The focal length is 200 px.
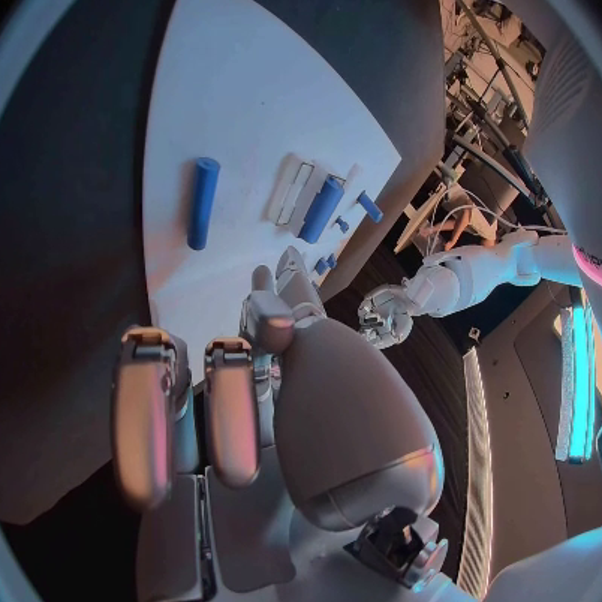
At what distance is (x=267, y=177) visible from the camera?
0.499ft

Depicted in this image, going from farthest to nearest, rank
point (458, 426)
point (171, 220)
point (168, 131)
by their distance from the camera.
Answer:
point (458, 426), point (171, 220), point (168, 131)

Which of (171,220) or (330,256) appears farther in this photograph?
(330,256)

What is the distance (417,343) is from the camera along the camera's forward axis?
1.854 meters

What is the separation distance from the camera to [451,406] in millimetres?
1661

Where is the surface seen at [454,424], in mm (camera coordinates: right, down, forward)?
(1582, 988, 1537)

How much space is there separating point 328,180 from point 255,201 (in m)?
0.071

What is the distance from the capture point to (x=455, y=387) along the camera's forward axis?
74.91 inches

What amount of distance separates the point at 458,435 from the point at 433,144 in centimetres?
220.3

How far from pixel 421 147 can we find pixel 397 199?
0.155m

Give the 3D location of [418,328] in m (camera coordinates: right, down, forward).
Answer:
(1.324, 0.231, 2.027)

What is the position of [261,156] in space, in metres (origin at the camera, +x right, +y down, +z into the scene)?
(-0.029, -0.085, 0.133)

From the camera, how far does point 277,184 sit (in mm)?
166

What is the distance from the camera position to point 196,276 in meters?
0.164

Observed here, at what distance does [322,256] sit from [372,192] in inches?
5.11

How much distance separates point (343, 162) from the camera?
21.2cm

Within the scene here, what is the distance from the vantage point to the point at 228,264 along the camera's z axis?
7.43 inches

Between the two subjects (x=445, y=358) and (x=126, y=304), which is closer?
(x=126, y=304)

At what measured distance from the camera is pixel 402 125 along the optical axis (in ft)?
0.781

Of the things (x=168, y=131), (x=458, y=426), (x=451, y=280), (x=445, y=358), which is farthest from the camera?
(x=445, y=358)

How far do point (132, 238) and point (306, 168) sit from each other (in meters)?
0.136

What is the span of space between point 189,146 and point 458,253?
49.2cm

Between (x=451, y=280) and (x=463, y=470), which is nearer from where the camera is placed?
(x=451, y=280)
